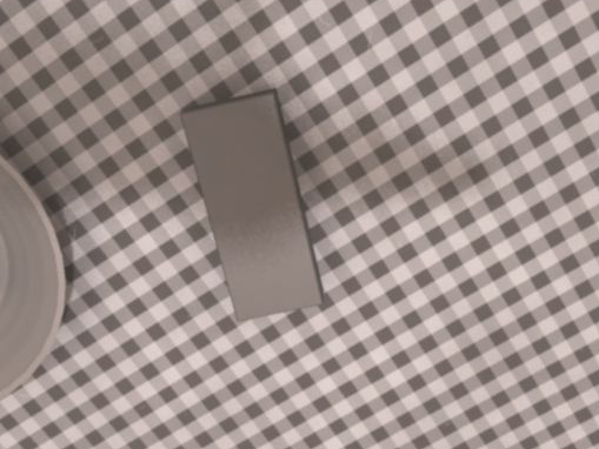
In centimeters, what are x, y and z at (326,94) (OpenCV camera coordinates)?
(1.2, -5.9, 31.5)

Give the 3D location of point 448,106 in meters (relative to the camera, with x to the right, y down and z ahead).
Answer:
(0.068, -0.054, 0.315)

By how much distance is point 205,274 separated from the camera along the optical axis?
341 mm

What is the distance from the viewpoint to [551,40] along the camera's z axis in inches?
12.02

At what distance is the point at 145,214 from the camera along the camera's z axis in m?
0.333

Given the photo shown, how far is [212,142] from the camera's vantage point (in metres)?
0.302

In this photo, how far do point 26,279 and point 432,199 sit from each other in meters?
0.196

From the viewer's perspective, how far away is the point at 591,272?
1.102 ft

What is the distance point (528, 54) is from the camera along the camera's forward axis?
307 mm

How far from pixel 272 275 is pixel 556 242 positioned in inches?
5.42

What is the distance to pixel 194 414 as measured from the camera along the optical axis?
363 mm

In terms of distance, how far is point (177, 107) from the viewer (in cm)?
31.8
